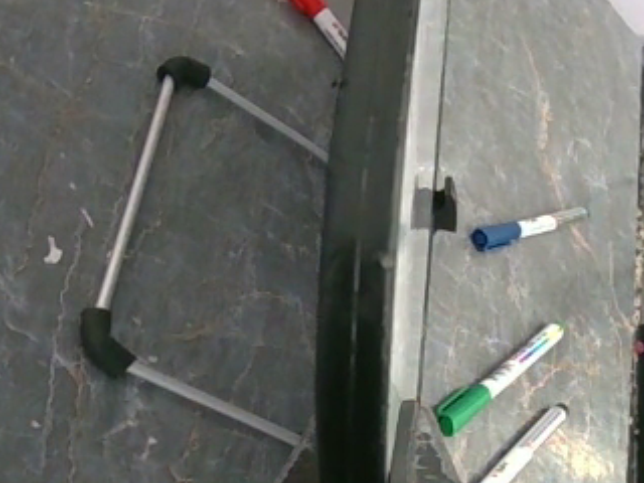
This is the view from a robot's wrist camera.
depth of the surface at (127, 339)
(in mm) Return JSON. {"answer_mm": 321}
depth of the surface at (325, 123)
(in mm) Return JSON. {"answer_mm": 453}
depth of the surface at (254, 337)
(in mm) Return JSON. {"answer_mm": 361}
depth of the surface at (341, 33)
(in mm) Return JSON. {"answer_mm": 486}
